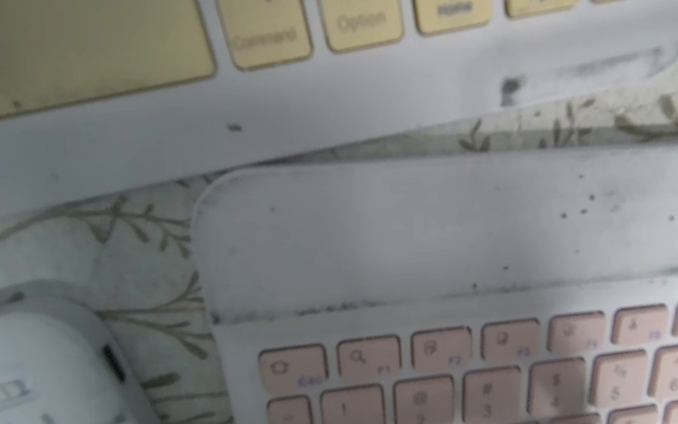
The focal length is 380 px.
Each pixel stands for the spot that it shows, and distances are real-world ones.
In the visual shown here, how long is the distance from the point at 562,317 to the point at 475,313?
0.072 ft

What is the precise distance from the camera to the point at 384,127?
75 mm

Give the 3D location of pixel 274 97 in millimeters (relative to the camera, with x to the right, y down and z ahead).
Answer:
(-11, -19, 75)

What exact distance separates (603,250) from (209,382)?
9.7 cm

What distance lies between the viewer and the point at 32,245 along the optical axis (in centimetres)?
8.8

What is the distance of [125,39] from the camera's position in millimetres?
74

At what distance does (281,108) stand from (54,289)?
0.059 metres

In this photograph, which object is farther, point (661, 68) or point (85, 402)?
point (85, 402)

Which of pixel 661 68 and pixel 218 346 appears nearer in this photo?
pixel 661 68

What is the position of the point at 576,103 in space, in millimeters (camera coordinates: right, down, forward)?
(50, -22, 74)

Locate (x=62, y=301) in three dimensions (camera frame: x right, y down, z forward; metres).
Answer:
(-0.056, 0.018, 0.090)

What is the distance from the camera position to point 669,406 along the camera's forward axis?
0.087 meters

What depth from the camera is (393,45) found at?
7.1 centimetres

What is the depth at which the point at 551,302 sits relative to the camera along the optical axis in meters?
0.083

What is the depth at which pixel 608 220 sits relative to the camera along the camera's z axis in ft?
0.256

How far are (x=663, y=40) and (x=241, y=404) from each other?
0.116 metres

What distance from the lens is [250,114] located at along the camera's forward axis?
0.076 metres

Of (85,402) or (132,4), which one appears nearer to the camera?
(132,4)

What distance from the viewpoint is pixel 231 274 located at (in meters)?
0.087
